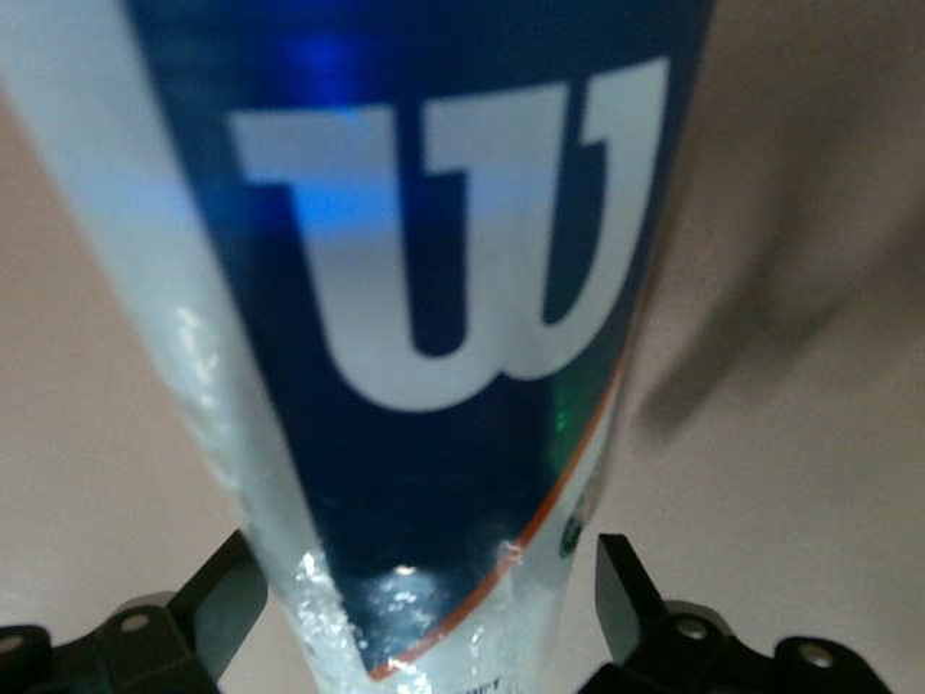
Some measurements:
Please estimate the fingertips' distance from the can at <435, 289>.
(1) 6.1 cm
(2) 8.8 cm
2
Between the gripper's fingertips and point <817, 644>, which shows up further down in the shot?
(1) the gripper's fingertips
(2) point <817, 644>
2
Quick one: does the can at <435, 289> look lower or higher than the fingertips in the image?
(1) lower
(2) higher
2
